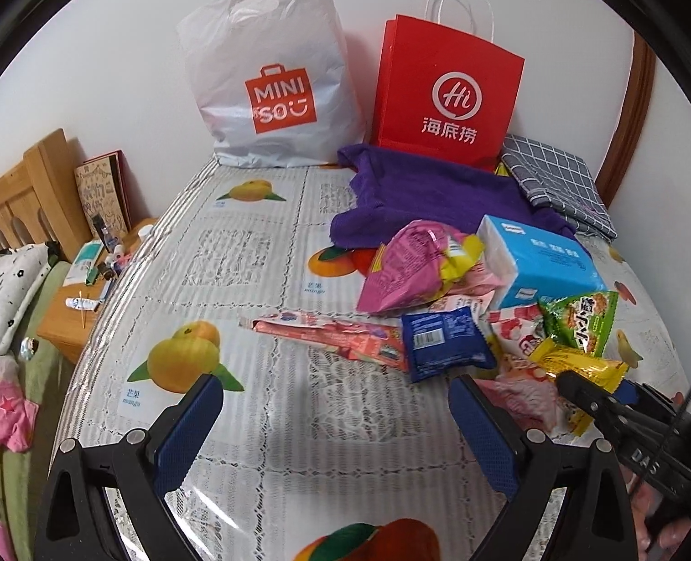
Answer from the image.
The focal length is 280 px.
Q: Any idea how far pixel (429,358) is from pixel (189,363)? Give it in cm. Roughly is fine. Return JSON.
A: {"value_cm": 17}
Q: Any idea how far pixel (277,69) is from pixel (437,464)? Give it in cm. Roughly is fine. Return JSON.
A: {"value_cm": 45}
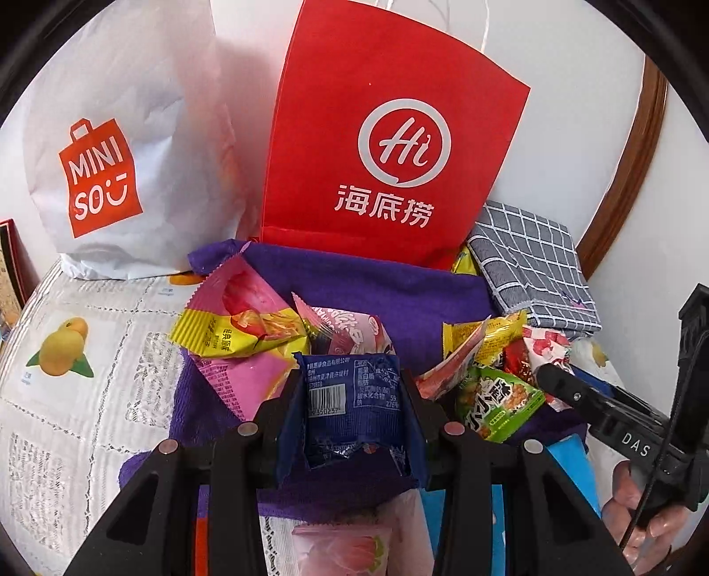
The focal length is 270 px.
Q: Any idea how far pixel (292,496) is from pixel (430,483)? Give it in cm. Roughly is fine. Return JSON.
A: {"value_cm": 8}
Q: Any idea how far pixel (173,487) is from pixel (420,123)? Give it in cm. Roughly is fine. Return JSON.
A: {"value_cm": 27}
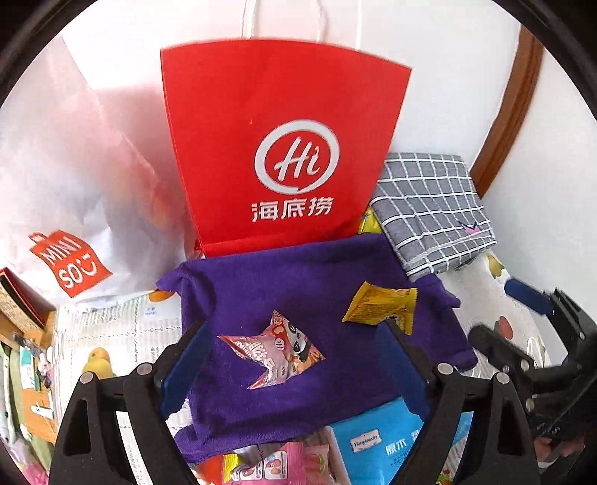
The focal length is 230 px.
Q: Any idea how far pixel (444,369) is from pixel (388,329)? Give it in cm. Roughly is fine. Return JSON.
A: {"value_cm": 4}
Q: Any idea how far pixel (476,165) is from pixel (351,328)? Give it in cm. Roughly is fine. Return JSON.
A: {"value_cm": 59}
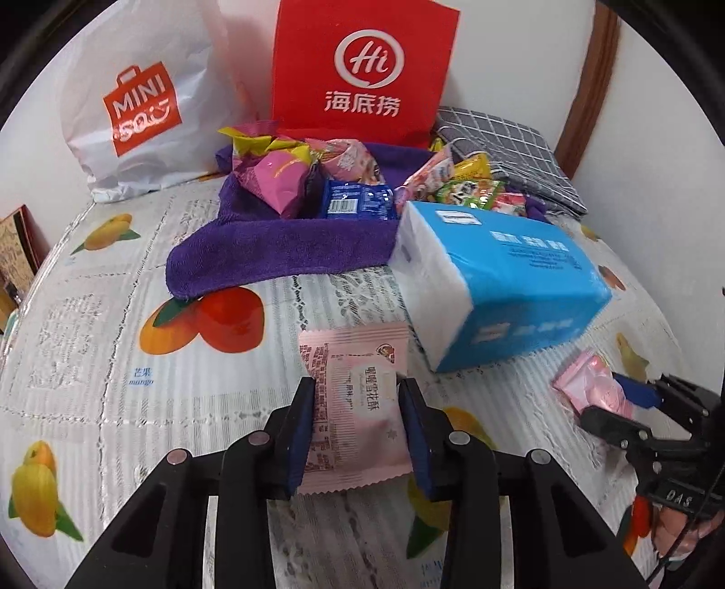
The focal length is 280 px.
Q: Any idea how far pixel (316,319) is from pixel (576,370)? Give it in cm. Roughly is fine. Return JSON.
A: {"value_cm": 18}
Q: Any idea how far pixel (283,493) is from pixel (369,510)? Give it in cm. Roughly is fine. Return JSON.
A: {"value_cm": 5}
